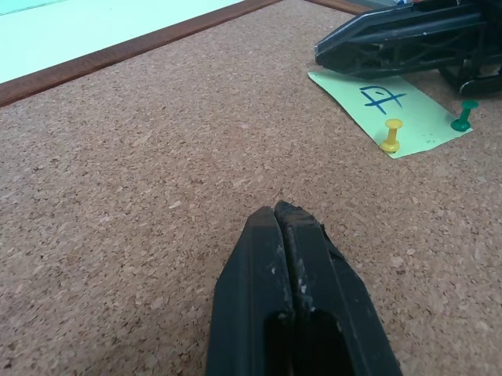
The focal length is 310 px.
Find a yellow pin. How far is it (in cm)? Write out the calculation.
Position in the image: (391, 145)
Edges: (389, 151), (393, 119)
Size in pixels = sqrt((393 - 389)^2 + (151 - 119)^2) = 32 px
True size ≈ 1.4 cm
Distance = focal length * true size / size in pixels = 310 * 1.4 / 32 = 13.6 cm
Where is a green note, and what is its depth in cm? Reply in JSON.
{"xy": [375, 101], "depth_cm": 16.2}
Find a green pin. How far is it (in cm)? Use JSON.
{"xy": [460, 124], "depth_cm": 14.7}
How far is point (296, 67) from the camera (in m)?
0.185
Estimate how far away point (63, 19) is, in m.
0.254
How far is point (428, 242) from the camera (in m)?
0.104
